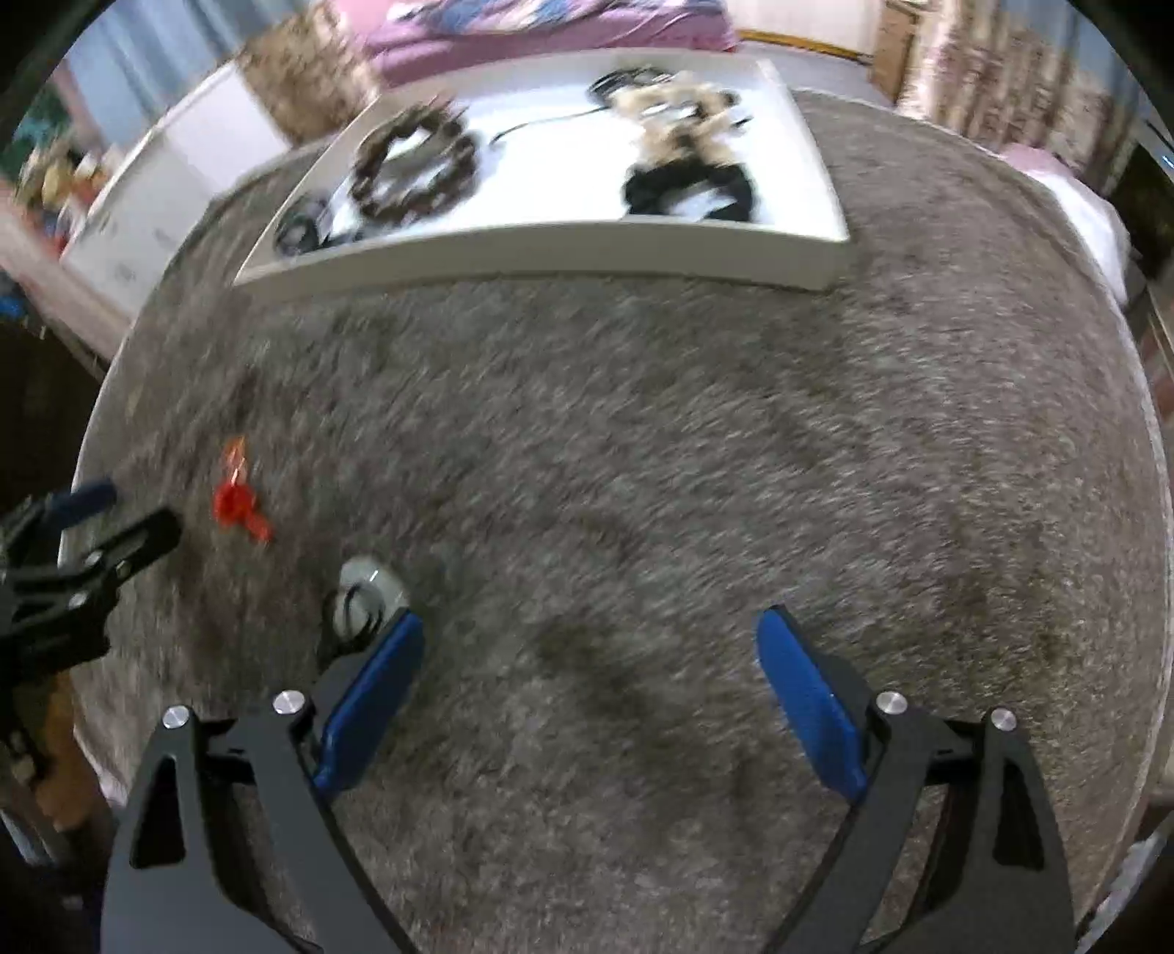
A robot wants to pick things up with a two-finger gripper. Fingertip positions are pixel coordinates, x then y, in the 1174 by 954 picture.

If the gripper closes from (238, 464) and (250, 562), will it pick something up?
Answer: Yes

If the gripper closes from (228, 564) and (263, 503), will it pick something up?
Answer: No

